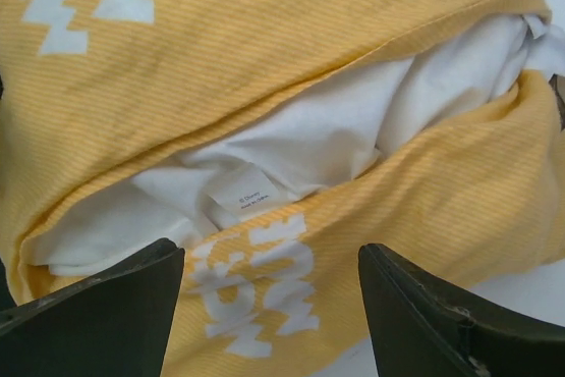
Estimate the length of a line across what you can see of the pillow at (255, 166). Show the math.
Real size ≈ 28.3 cm
Endpoints: (41, 262), (557, 31)
Size in the image = sqrt((557 - 41)^2 + (262 - 31)^2) = 565 px
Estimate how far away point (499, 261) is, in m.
0.189
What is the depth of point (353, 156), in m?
0.168
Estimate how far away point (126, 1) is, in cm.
14.9
